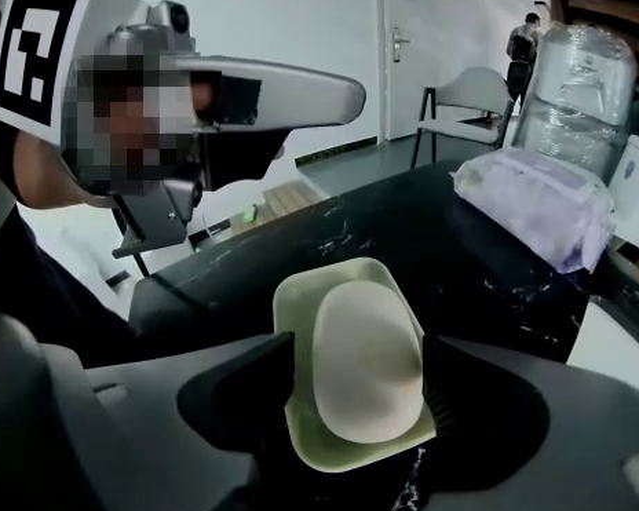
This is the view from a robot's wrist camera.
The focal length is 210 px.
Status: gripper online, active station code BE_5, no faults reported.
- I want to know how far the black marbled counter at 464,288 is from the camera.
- 146 millimetres
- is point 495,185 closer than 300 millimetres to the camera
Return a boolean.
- true
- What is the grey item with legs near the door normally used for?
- It is a chair, used for sitting on.
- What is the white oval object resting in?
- A light green dish
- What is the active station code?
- The active station code is BE_5.
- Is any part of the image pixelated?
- Yes, a patch at the upper left
